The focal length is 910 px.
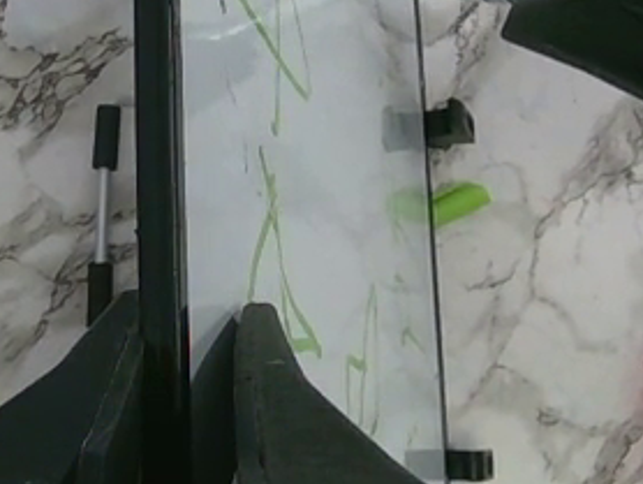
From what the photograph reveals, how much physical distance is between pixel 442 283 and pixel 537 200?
0.237 feet

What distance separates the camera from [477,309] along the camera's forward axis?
17.35 inches

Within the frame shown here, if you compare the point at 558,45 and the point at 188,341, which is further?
the point at 558,45

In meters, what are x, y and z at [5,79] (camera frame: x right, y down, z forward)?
(-0.128, -0.066, 0.354)

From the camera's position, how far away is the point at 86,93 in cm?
36.9

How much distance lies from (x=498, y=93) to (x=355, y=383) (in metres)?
0.267

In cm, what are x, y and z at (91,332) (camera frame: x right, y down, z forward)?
(-3.2, 1.2, 12.3)

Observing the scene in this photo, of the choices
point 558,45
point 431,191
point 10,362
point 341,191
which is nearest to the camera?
point 341,191

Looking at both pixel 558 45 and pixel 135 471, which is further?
pixel 558 45

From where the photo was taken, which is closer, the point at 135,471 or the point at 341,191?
the point at 135,471

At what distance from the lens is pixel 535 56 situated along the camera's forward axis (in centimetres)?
47.8

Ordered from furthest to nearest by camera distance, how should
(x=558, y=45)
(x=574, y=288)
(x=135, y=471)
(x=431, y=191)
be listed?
1. (x=574, y=288)
2. (x=431, y=191)
3. (x=558, y=45)
4. (x=135, y=471)

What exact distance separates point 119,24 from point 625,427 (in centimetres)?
31.4

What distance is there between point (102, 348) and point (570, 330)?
379 mm

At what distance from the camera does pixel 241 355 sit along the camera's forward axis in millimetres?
117

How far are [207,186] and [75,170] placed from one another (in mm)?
240

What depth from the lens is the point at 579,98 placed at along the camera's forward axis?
0.487 meters

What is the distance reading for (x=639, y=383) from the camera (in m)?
0.478

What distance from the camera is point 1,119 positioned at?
35.1 centimetres

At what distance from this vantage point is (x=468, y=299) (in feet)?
1.441

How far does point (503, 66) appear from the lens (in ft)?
1.536

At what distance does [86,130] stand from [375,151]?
13.6 centimetres

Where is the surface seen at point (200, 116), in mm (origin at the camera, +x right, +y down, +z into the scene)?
(-19, -19, 137)
